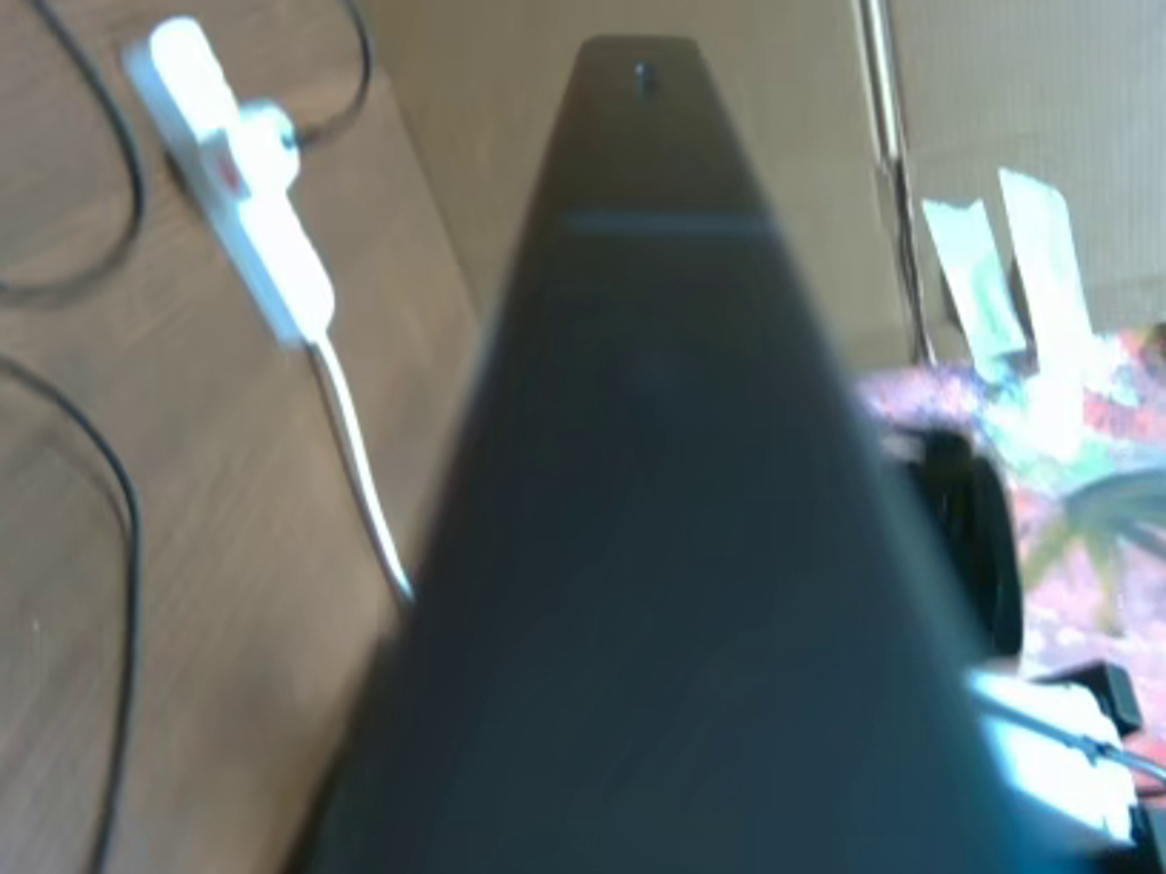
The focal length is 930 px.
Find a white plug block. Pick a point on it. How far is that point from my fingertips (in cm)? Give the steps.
Where the fingertips would meet: at (553, 744), depth ≈ 9.5 cm
White plug block: at (232, 147), depth ≈ 55.3 cm
Forward = object depth - fingertip depth = 55.3 - 9.5 = 45.8 cm
Right of the fingertips ≈ -19.6 cm
Down from the fingertips ≈ -19.5 cm
Straight-line distance = √(forward² + right² + down²) = √(45.8² + (-19.6)² + (-19.5)²) = 53.5 cm
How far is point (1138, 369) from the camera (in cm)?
91.2
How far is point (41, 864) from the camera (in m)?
0.40
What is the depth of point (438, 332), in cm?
89.2
